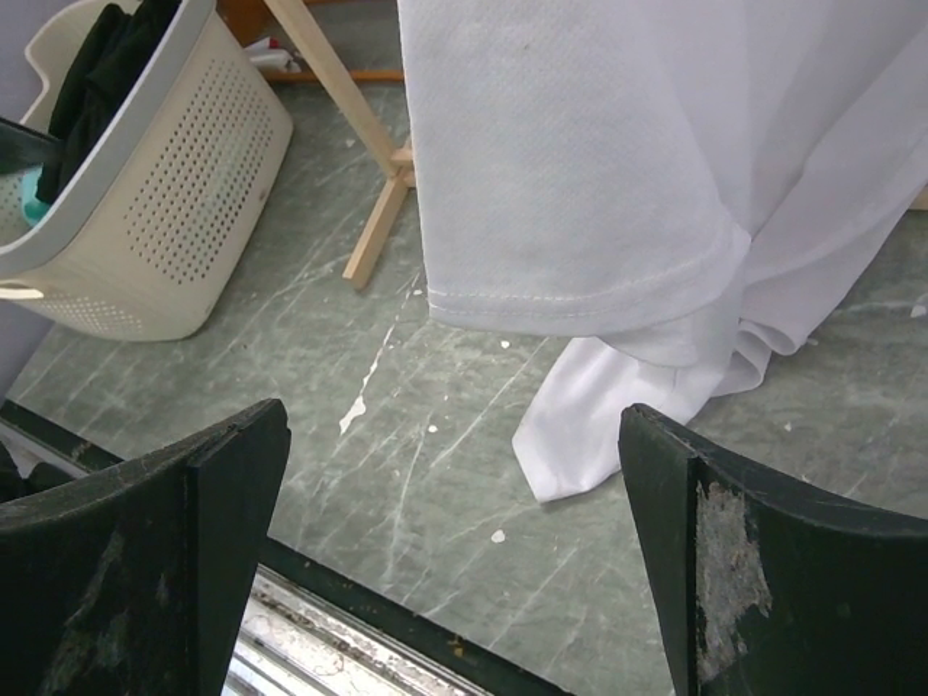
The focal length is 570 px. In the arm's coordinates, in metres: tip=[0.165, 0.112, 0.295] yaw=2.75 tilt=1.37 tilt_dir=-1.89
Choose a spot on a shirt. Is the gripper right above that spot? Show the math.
Shirt: pixel (580, 161)
Spot straight below the gripper: (617, 551)
Error right in the image ≈ 0.039 m (as if seen from straight overhead; perspective puts the point's pixel left of the landing spot)
Error up in the image ≈ 0.049 m
Image right, in the arm's axes = (cos(yaw), sin(yaw)) = (cos(2.75), sin(2.75)) = (-0.924, 0.382)
Image up, in the arm's axes = (-sin(yaw), cos(yaw)) = (-0.382, -0.924)
Move = error right × image right + error up × image up = 0.039 × (-0.924, 0.382) + 0.049 × (-0.382, -0.924) = (-0.055, -0.030) m
Goal = tip + move = (0.165, 0.112) + (-0.055, -0.030) = (0.110, 0.082) m
Length of the move = √((-0.055)² + (-0.030)²) = 0.063 m
Lined up (within 0.02 m)? 0.063 ≥ 0.02, so no
